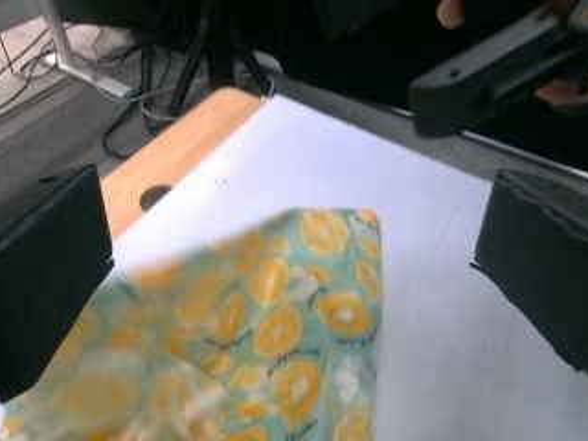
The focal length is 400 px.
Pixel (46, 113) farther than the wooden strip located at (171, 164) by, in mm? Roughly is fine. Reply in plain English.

Around 970 mm, I think.

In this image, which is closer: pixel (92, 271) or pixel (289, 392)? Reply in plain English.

I'd say pixel (92, 271).

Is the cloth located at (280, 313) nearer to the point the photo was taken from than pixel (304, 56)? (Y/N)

Y

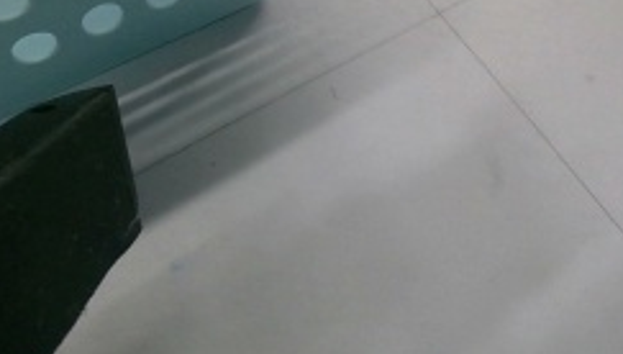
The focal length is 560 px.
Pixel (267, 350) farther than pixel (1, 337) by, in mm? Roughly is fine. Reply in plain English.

Around 58 mm, I think.

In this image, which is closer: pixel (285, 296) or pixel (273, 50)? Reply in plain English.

I'd say pixel (285, 296).

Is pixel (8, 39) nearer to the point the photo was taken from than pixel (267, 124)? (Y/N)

Y

